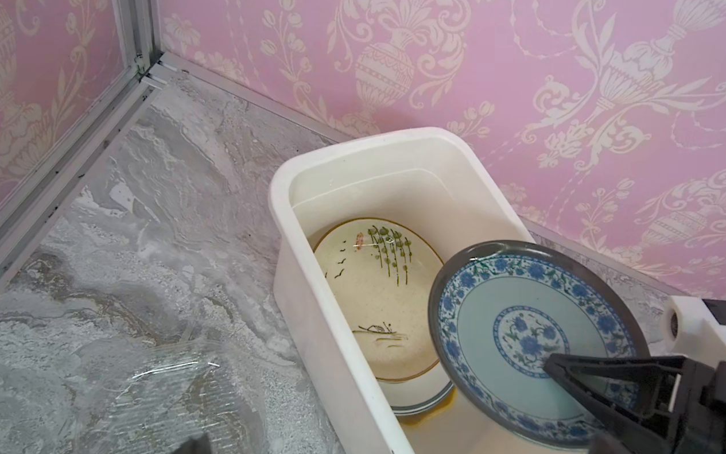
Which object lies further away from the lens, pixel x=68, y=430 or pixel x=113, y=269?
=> Pixel x=113, y=269.
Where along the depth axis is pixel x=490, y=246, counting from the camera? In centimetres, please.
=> 29.5 centimetres.
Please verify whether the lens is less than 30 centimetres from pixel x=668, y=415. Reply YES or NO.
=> YES.
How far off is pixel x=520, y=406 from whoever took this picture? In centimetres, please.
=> 23.7 centimetres.
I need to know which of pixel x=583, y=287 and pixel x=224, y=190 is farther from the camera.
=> Pixel x=224, y=190.
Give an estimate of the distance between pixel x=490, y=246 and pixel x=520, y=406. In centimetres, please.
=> 11.0 centimetres.
